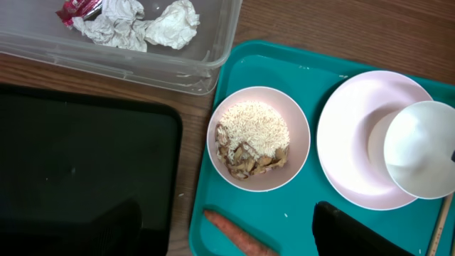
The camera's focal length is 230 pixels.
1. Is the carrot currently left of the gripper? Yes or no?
no
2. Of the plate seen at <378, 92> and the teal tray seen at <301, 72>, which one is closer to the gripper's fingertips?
the teal tray
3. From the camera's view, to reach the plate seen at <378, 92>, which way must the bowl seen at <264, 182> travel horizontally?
right
